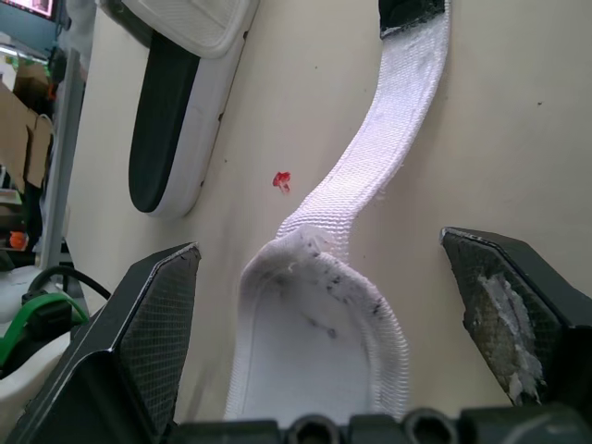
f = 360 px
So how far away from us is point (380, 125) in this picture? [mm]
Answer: Approximately 112 millimetres
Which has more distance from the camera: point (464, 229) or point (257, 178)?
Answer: Point (257, 178)
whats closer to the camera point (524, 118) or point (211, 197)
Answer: Point (524, 118)
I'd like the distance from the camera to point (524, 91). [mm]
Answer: Approximately 94 millimetres
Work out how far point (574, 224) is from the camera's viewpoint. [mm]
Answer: Approximately 83 millimetres
